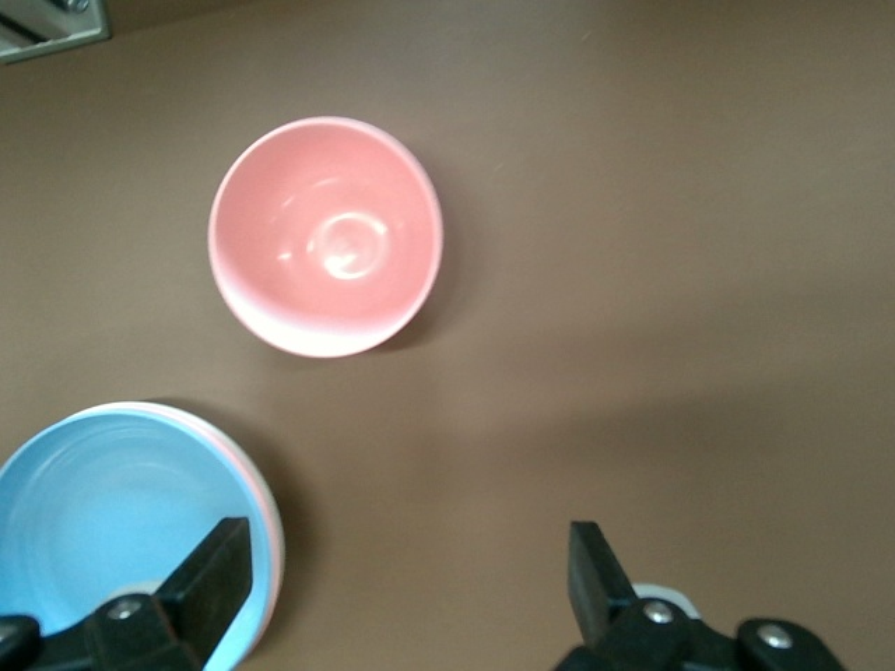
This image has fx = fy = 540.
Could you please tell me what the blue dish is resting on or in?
The blue dish is stacked on a pale pink or whitish dish.
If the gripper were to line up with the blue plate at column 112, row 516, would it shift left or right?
left
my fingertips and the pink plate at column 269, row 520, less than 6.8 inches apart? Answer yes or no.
no
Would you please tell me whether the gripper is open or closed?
The gripper is open, with its two black fingers spread apart.
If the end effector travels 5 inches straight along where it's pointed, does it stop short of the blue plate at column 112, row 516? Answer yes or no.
yes
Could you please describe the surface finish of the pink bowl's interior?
It is smooth and glossy, with bright light reflections near the bottom.
